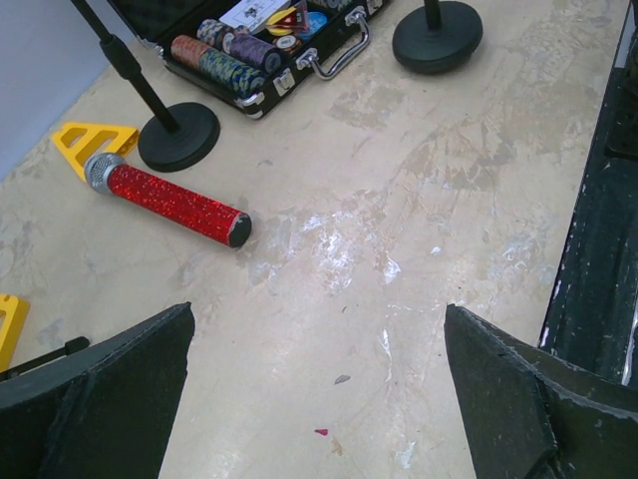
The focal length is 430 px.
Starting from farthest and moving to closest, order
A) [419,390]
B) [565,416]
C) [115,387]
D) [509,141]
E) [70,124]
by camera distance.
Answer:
[70,124] → [509,141] → [419,390] → [115,387] → [565,416]

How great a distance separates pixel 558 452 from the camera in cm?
7.0

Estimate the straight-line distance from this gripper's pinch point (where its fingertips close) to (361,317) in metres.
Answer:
0.254

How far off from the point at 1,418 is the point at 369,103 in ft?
1.688

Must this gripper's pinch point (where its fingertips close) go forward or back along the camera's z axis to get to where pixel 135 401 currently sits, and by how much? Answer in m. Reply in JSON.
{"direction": "back", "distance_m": 0.042}

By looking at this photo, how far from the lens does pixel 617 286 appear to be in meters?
0.348

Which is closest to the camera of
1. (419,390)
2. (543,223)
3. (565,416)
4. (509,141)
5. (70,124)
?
(565,416)

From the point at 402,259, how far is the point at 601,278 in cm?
17.4

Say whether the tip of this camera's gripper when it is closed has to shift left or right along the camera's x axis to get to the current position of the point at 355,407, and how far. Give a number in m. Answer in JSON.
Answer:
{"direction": "right", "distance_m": 0.031}

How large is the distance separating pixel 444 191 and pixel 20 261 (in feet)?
1.652

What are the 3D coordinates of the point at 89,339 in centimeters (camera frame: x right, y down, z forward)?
(-23.7, 10.4, 45.2)

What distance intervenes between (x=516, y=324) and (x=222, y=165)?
0.374 metres

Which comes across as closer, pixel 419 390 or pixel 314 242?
pixel 419 390

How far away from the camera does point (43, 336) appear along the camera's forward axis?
0.468 meters

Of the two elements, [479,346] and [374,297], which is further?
[374,297]

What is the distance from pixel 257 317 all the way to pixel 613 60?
49.4 cm

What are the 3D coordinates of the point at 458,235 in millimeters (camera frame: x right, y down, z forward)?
(136, -4, 412)

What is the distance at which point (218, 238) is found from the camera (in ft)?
1.463

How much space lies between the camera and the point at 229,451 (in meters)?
0.363

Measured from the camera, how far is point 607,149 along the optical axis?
1.341 feet

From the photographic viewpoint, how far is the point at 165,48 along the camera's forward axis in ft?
2.042

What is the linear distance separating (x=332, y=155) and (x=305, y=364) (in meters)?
0.241

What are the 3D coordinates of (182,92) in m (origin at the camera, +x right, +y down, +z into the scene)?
(-0.194, -0.210, 0.623)

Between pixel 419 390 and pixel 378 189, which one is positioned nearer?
pixel 419 390

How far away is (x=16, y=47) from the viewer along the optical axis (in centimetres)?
61.9

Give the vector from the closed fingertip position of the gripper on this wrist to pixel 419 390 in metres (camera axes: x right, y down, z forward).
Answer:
(0.084, 0.100, 0.202)

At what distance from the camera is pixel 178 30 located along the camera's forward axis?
0.638 m
